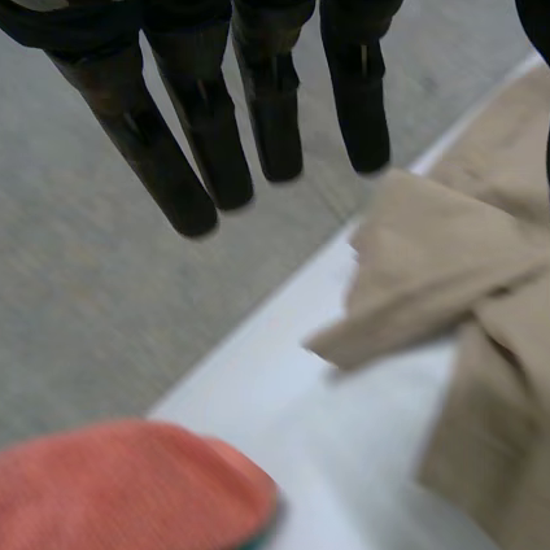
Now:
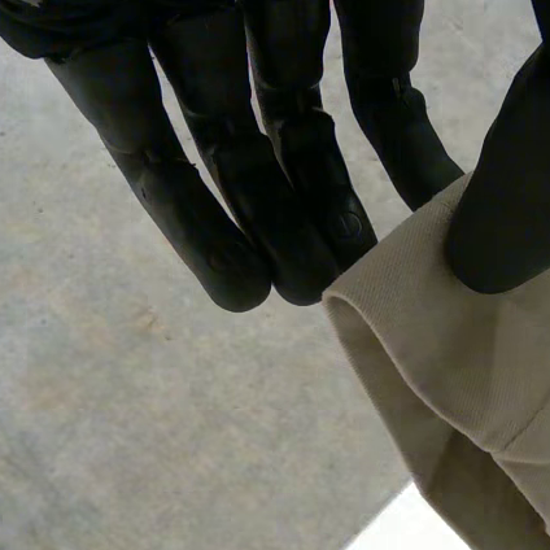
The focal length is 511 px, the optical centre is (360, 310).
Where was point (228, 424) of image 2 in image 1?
[53, 218]
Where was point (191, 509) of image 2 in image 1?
[15, 314]
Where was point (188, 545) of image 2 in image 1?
[16, 354]
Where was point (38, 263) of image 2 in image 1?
out of view
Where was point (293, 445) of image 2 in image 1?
[137, 247]
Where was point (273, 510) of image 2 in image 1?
[117, 319]
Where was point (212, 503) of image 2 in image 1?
[40, 309]
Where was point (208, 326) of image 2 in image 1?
[12, 92]
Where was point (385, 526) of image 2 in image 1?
[244, 334]
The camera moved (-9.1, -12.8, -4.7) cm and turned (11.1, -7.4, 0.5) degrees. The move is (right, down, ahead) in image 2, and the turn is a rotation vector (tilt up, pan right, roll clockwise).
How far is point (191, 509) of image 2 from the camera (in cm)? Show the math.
Same point in image 1: (15, 314)
Lens distortion: small
With the camera's turn undone = (15, 314) rotated by (-11.1, 7.4, -0.5) degrees = (99, 413)
Disparity in y = 413 - 509 = -96 px
Pixels from centre = 413 - 310 = 103 px
Depth = (focal length · move down - pixels from centre · move ahead) / disparity = (511 · (-12.8) - 103 · (-4.7)) / (-96) = (-6540.8 - (-484.1)) / (-96) = -6056.7 / (-96) = 63.1 cm
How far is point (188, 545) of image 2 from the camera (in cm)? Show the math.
Same point in image 1: (16, 354)
Lens distortion: small
With the camera's turn undone = (16, 354) rotated by (-11.1, 7.4, -0.5) degrees = (96, 452)
Disparity in y = 452 - 545 = -93 px
Pixels from centre = 452 - 310 = 142 px
Depth = (focal length · move down - pixels from centre · move ahead) / disparity = (511 · (-12.8) - 142 · (-4.7)) / (-93) = (-6540.8 - (-667.4)) / (-93) = -5873.4 / (-93) = 63.2 cm
